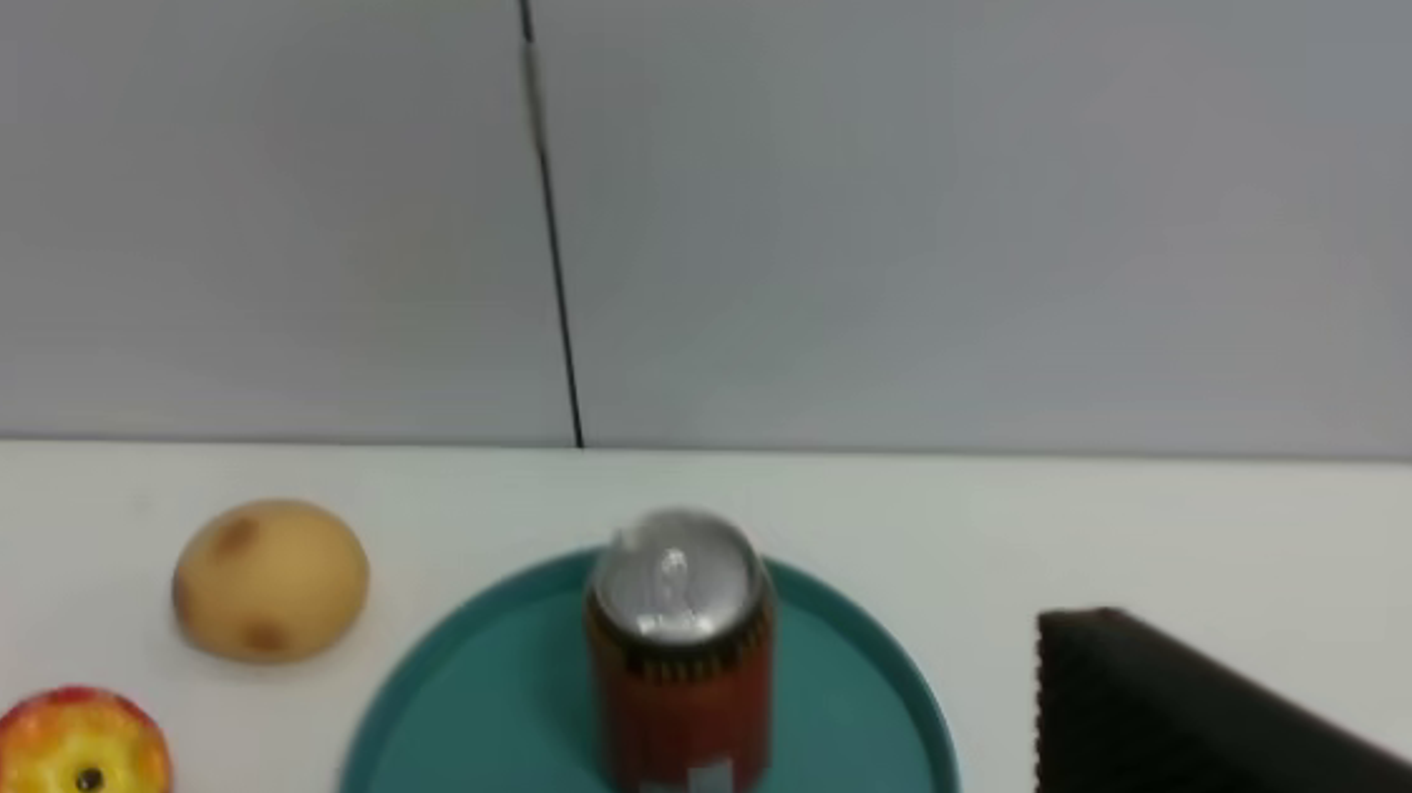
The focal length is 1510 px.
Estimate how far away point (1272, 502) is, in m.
0.599
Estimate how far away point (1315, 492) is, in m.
0.600
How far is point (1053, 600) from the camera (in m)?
0.576
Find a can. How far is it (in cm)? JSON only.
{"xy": [680, 592], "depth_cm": 45.7}
